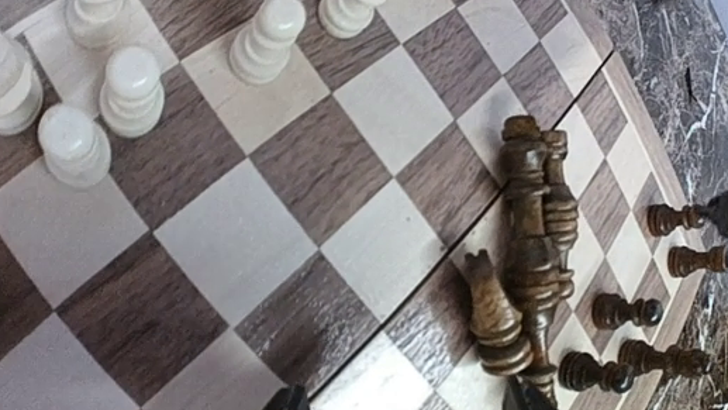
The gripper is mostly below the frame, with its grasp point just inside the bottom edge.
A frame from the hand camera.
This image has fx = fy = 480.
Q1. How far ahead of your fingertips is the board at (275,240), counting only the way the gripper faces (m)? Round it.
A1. 0.04 m

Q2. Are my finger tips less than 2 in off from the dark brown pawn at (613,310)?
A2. no

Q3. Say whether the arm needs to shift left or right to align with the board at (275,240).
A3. left

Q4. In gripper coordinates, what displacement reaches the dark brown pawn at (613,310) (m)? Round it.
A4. 0.08 m right, 0.04 m down and 0.07 m forward

